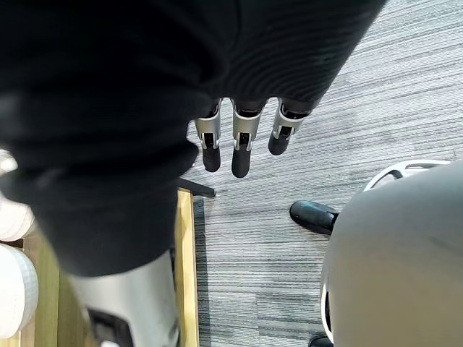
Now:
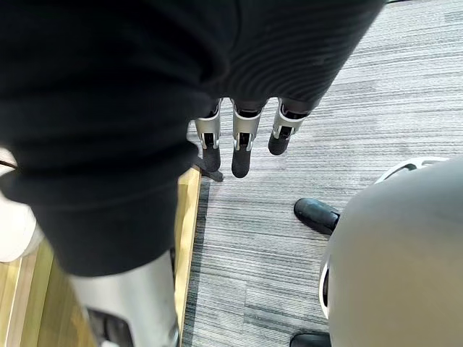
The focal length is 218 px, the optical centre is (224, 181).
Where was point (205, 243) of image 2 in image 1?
[208, 261]
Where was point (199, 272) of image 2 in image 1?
[207, 292]
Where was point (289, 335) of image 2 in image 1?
[306, 341]
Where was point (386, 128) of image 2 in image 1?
[366, 119]
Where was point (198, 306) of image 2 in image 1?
[212, 325]
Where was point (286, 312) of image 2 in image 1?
[299, 319]
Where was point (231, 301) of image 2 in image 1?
[243, 315]
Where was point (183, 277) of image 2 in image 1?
[191, 301]
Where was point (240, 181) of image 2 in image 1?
[233, 193]
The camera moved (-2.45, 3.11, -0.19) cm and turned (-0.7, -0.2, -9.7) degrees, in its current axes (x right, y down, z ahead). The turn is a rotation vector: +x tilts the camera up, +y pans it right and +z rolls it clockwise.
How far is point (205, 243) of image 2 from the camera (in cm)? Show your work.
In image 1: (208, 261)
Lens distortion: small
Without the rotation = (208, 261) rotated by (0.7, 0.2, 9.7) degrees = (196, 254)
Shift in y = 254 − 243 = 11 px
Pixels from centre = 254 − 181 = 73 px
Depth = (focal length × move down − pixels from centre × move ahead) / shift = (218 × 3.11 − 73 × (-0.19)) / 11 = (677.98 − (-13.87)) / 11 = 691.85 / 11 = 62.9 cm
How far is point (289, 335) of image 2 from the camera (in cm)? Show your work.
In image 1: (306, 341)
Lens distortion: small
Without the rotation = (306, 341) rotated by (0.7, 0.2, 9.7) degrees = (278, 349)
Shift in y = 349 − 335 = 14 px
Pixels from centre = 349 − 181 = 168 px
Depth = (focal length × move down − pixels from centre × move ahead) / shift = (218 × 3.11 − 168 × (-0.19)) / 14 = (677.98 − (-31.92)) / 14 = 709.9 / 14 = 50.7 cm
